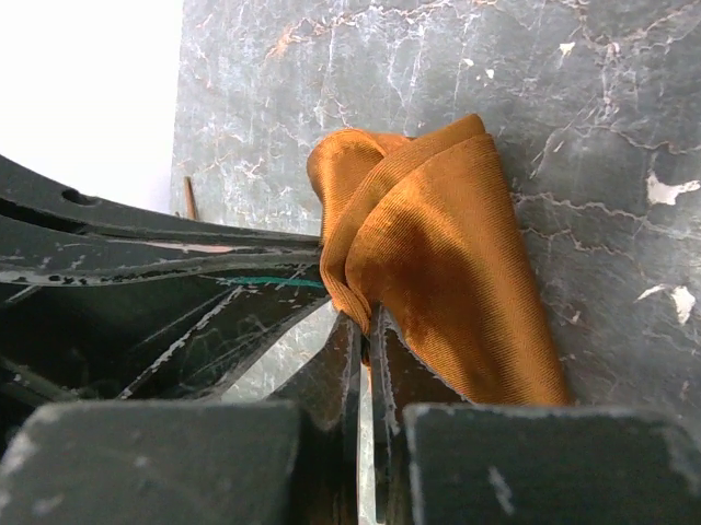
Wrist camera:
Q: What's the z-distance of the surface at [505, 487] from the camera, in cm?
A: about 3 centimetres
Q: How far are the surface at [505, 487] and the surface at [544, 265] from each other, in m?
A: about 0.11 metres
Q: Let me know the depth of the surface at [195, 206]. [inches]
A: about 18 inches
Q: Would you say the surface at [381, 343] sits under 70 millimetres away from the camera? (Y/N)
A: N
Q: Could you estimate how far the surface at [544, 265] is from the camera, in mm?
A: about 129 millimetres
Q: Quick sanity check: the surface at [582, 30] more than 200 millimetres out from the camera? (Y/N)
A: N
